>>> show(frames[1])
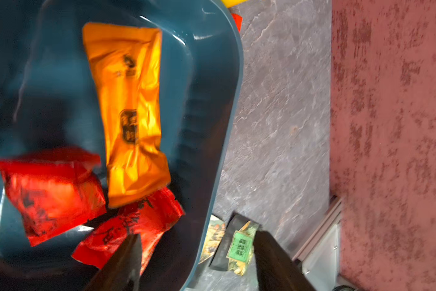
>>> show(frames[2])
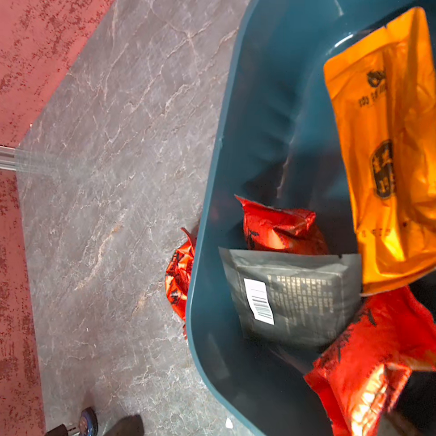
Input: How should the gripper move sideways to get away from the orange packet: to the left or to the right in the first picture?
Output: Right.
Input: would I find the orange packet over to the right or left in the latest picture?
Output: Right.
